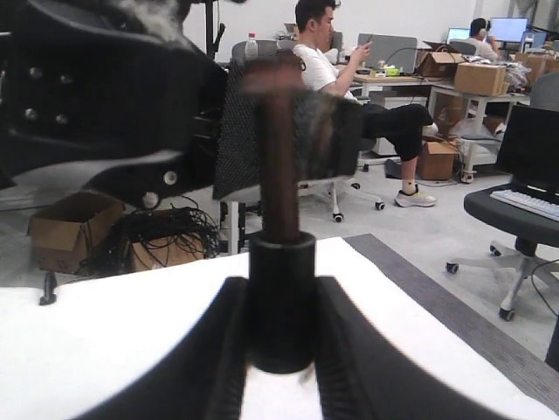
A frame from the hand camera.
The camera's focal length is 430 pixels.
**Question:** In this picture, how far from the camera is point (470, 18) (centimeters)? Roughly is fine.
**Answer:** It's roughly 460 centimeters from the lens.

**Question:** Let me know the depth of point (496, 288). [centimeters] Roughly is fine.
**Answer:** Maybe 196 centimeters.

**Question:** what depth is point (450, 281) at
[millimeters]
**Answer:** I'd say 2005 millimeters.

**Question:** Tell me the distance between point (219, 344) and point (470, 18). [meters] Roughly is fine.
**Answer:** 5.29 meters or so.

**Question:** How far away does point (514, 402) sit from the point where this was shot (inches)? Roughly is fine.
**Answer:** That's 20 inches.

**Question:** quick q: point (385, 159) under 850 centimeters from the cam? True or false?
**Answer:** true

